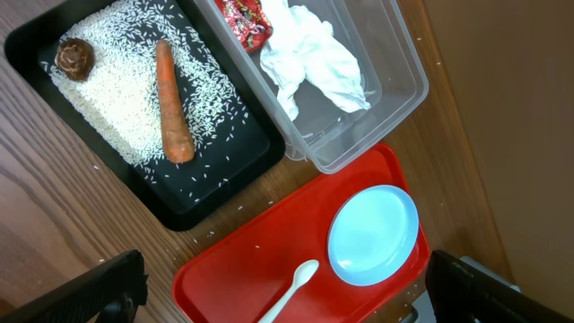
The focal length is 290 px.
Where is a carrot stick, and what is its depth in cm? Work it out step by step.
Location: (178, 146)
Opposite edges: (156, 54), (182, 162)
Size in pixels = sqrt((182 - 156)**2 + (162 - 54)**2) = 111 px
Actual size ~ 13.0 cm
Distance from the camera = focal length * actual size / size in pixels = 290 * 13.0 / 111 = 34.0 cm
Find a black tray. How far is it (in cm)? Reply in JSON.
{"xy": [257, 144], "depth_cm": 41.4}
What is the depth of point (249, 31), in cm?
35.2
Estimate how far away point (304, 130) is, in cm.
43.0
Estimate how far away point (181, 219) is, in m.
0.40
